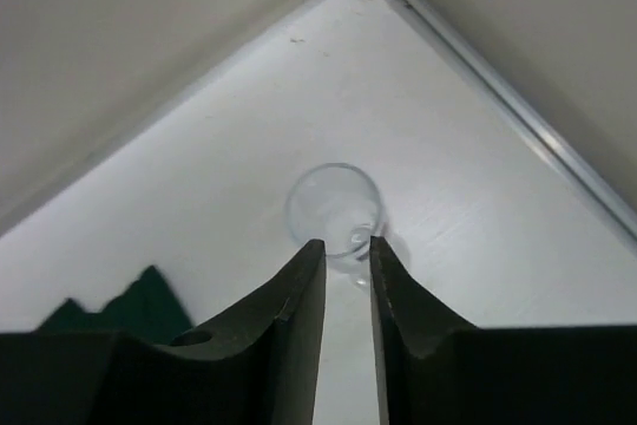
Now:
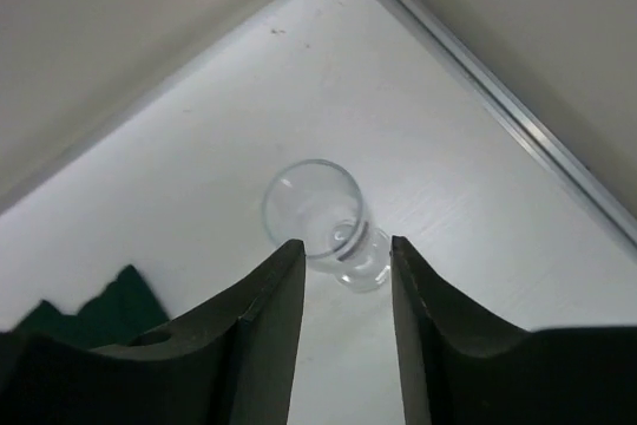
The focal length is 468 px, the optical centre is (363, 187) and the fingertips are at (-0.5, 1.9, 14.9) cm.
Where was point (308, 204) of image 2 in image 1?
[328, 206]
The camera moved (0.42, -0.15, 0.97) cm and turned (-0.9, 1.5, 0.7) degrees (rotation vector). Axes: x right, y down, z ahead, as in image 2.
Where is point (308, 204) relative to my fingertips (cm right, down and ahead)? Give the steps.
In image 1: (328, 206)
Lens distortion: small
With the camera's turn undone = (328, 206) rotated by (0.9, -1.5, -0.7) degrees = (316, 199)
Disparity in x = 316 − 308 = 8 px, too small to triangulate
Depth by eye ≈ 26.7 cm
Right of the camera = (x − centre x) × depth ÷ focal length = (308 − 363) × 26.7 ÷ 468 = -3.1 cm
Down from the camera = (y − centre y) × depth ÷ focal length = (204 − 187) × 26.7 ÷ 468 = 1.0 cm
From the fingertips = (right, down, depth) − fingertips = (-3.1, 1.0, 26.7) − (-0.5, 1.9, 14.9) = (-2.6, -0.9, 11.8) cm
If I closed now, would that point be between the fingertips? no
